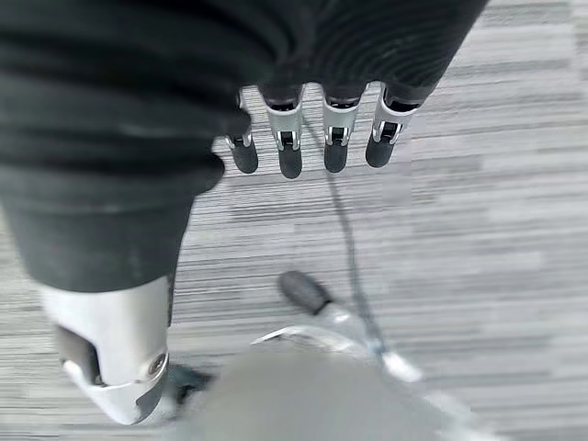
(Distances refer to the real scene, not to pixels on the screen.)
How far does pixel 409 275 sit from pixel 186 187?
0.61m

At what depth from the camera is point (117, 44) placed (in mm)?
45

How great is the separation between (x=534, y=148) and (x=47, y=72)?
763 mm

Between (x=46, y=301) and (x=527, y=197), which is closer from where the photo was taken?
(x=46, y=301)

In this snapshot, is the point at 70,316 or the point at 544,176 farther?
the point at 544,176

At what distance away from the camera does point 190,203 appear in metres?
0.07

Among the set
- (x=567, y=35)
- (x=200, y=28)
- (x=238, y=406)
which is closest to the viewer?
(x=200, y=28)

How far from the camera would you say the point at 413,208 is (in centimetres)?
58.1

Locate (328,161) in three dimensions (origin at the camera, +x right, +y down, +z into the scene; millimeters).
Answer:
(33, -49, 193)

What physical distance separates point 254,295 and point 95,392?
1.748 feet

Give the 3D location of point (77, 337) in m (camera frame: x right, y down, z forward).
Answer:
(-0.048, 0.025, 0.070)

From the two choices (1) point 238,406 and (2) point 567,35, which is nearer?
(1) point 238,406

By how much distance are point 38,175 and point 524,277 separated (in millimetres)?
767

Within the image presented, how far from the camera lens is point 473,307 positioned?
59.6cm

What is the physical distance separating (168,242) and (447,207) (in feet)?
2.06

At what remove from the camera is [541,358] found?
1.982 feet

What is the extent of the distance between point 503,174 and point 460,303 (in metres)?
0.27

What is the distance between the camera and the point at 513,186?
57.4 cm

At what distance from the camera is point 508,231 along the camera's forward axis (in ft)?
1.91

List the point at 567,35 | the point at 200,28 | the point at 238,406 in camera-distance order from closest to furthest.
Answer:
the point at 200,28
the point at 238,406
the point at 567,35

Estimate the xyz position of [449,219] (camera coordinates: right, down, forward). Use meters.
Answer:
(0.340, -0.032, 0.581)

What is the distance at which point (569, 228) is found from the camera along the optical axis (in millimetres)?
579

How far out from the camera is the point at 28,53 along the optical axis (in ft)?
0.14
